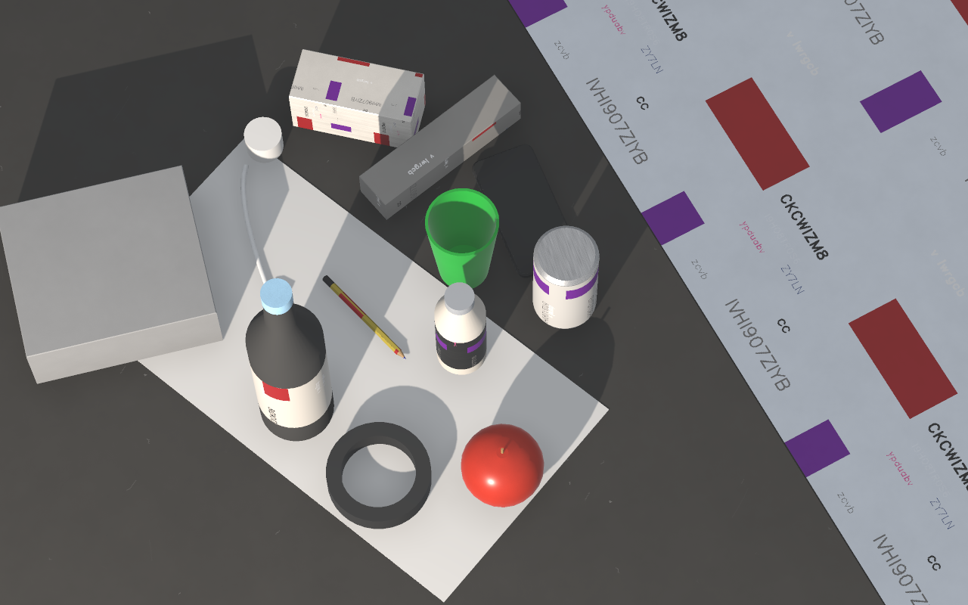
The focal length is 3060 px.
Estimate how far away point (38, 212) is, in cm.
313.4
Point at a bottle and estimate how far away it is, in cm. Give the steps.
Position in the image: (460, 330)
Edge pixels: (435, 329), (486, 327)
Apparent span = √((486 - 435)² + (329 - 327)²) = 51 px
Physical span ≈ 5.1 cm
Depth = focal length × physical span / apparent span = 3060 × 5.1 / 51 = 306.0 cm
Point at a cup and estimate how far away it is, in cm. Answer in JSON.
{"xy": [462, 235], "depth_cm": 317.7}
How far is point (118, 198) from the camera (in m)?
3.139
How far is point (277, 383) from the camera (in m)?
2.967
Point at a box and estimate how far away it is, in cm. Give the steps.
Position in the image: (440, 147)
Edge pixels: (369, 200), (511, 93)
Apparent span = √((511 - 369)² + (200 - 93)²) = 178 px
Physical span ≈ 19.0 cm
Depth = focal length × physical span / apparent span = 3060 × 19.0 / 178 = 326.6 cm
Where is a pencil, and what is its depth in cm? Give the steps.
Position in the image: (363, 316)
Edge pixels: (324, 277), (405, 358)
Apparent span = √((405 - 324)² + (358 - 277)²) = 115 px
Physical span ≈ 12.4 cm
Depth = focal length × physical span / apparent span = 3060 × 12.4 / 115 = 329.9 cm
